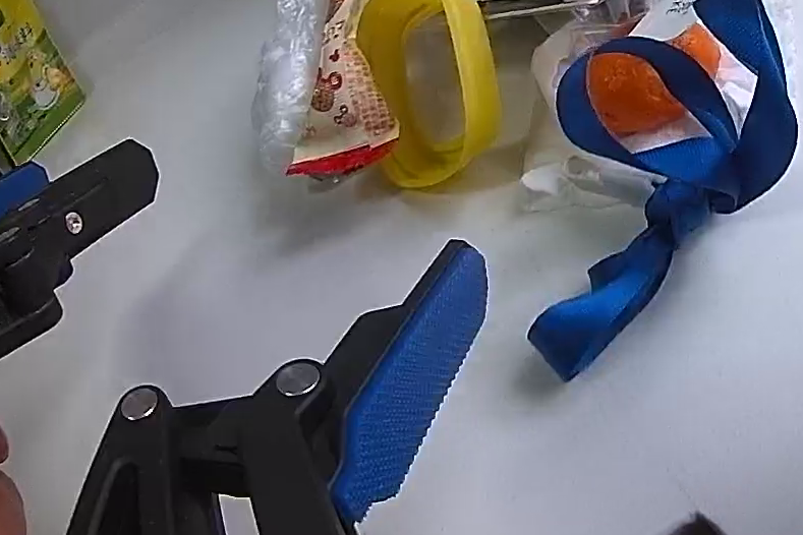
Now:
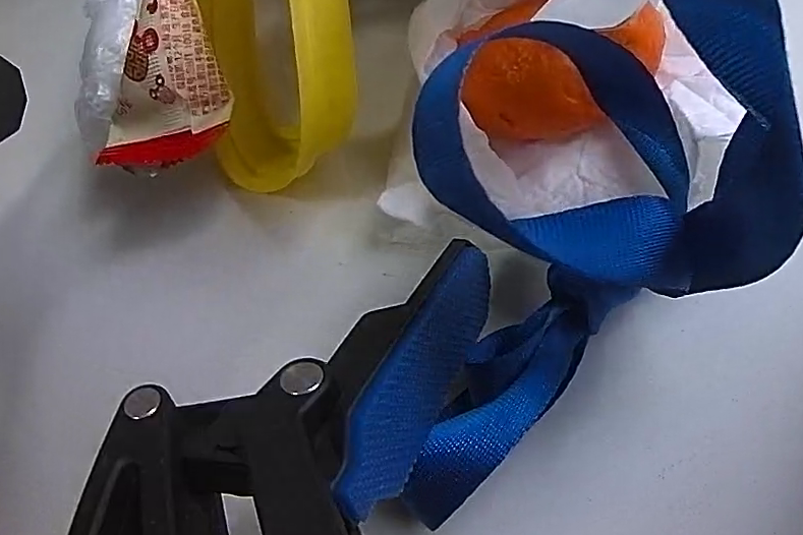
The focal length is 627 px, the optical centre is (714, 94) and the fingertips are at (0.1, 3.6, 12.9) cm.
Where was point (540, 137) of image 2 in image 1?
[634, 129]
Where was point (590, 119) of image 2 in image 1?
[668, 113]
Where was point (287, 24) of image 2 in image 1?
[444, 65]
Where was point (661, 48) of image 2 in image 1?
[716, 59]
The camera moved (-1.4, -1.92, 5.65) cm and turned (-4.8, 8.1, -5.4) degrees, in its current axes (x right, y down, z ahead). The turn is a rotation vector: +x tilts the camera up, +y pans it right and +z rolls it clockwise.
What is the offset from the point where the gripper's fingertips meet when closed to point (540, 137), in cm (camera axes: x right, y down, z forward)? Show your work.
Same point in image 1: (634, 129)
Lens distortion: small
Without the rotation = (634, 129) rotated by (4.8, -8.1, 5.4) degrees = (541, 65)
Shift in y = 65 − 137 = -72 px
Pixels from centre = 65 − 94 = -29 px
Depth = (focal length × move down − pixels from centre × move ahead) ÷ shift = (627 × (-1.92) − (-29) × 5.65) ÷ (-72) = (-1203.84 − (-163.85)) ÷ (-72) = -1039.99 ÷ (-72) = 14.4 cm
Right of the camera = (x − centre x) × depth ÷ focal length = (540 − 714) × 14.4 ÷ 627 = -4.0 cm
Down from the camera = (y − centre y) × depth ÷ focal length = (137 − 94) × 14.4 ÷ 627 = 1.0 cm
Offset = (right, down, depth) − fingertips = (-4.0, 1.0, 14.4) − (0.1, 3.6, 12.9) = (-4.1, -2.6, 1.5) cm
Would closing now pinch that exact spot? no
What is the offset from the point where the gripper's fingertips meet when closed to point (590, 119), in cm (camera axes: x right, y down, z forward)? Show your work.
Same point in image 1: (668, 113)
Lens distortion: small
Without the rotation = (668, 113) rotated by (4.8, -8.1, 5.4) degrees = (578, 52)
Shift in y = 52 − 119 = -67 px
Pixels from centre = 52 − 94 = -42 px
Depth = (focal length × move down − pixels from centre × move ahead) ÷ shift = (627 × (-1.92) − (-42) × 5.65) ÷ (-67) = (-1203.84 − (-237.3)) ÷ (-67) = -966.54 ÷ (-67) = 14.4 cm
Right of the camera = (x − centre x) × depth ÷ focal length = (590 − 714) × 14.4 ÷ 627 = -2.8 cm
Down from the camera = (y − centre y) × depth ÷ focal length = (119 − 94) × 14.4 ÷ 627 = 0.6 cm
Offset = (right, down, depth) − fingertips = (-2.8, 0.6, 14.4) − (0.1, 3.6, 12.9) = (-2.9, -3.0, 1.5) cm
Would closing now pinch that exact spot? no
